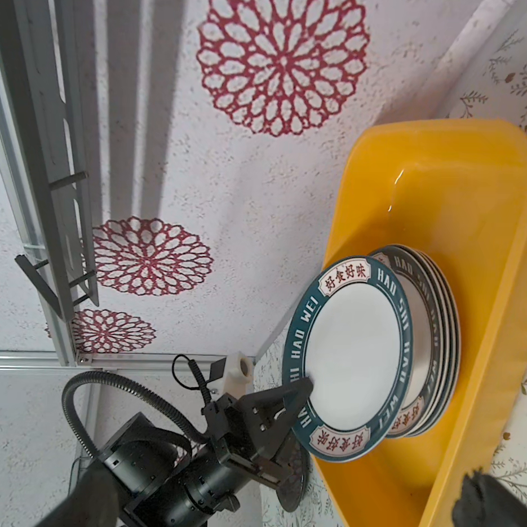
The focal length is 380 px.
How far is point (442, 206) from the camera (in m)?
0.373
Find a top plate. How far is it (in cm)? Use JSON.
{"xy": [351, 331], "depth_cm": 37.3}
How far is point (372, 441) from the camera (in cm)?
30.4
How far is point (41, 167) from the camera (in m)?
0.283
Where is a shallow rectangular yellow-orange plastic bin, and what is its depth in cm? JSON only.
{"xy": [452, 187], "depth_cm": 36.3}
